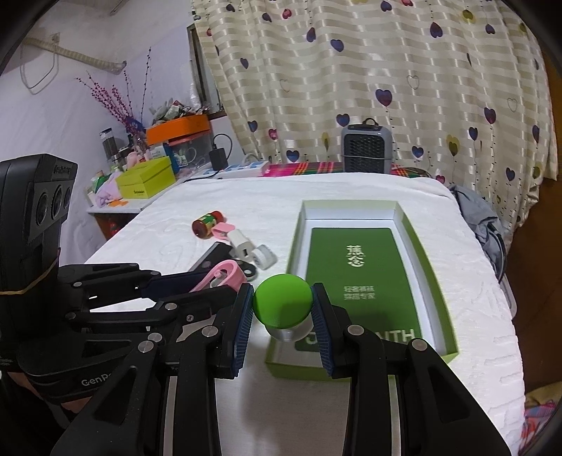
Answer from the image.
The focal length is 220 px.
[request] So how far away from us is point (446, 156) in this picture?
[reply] 0.560 metres
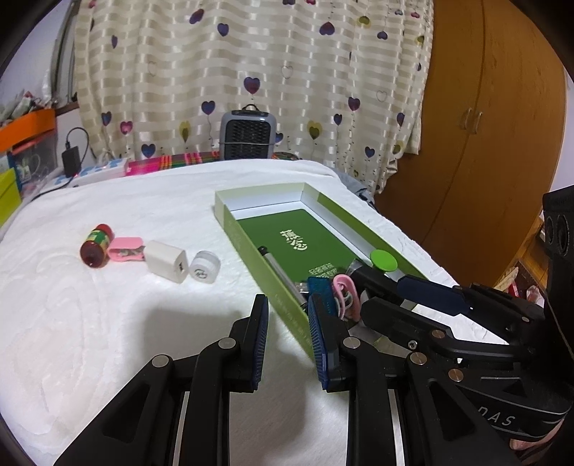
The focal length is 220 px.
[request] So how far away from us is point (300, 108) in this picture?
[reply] 0.703 metres
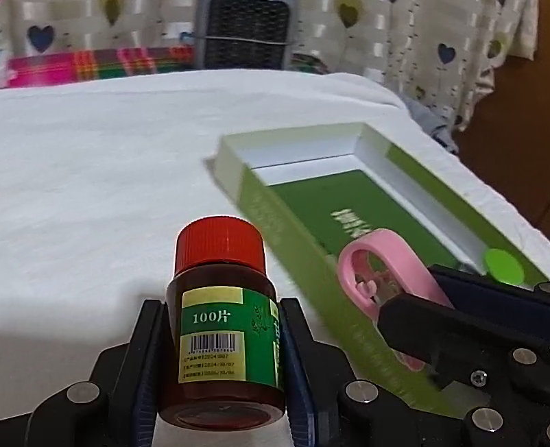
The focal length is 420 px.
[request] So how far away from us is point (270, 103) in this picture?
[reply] 0.427 metres
